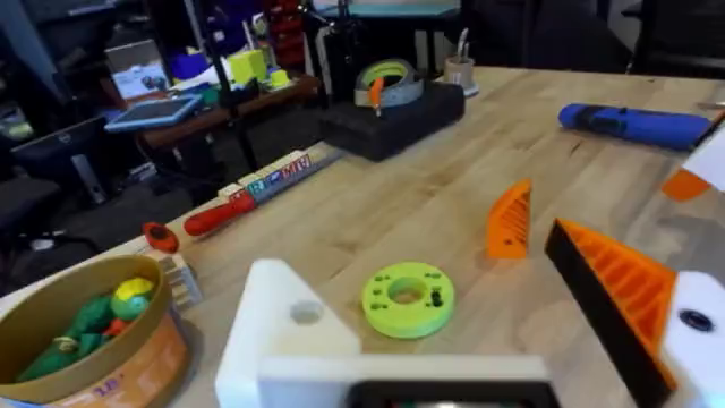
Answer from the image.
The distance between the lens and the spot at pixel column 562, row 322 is 36.5 centimetres.
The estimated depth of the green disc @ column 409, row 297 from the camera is 41.9 centimetres.
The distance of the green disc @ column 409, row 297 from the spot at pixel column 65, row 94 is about 349.7 centimetres.
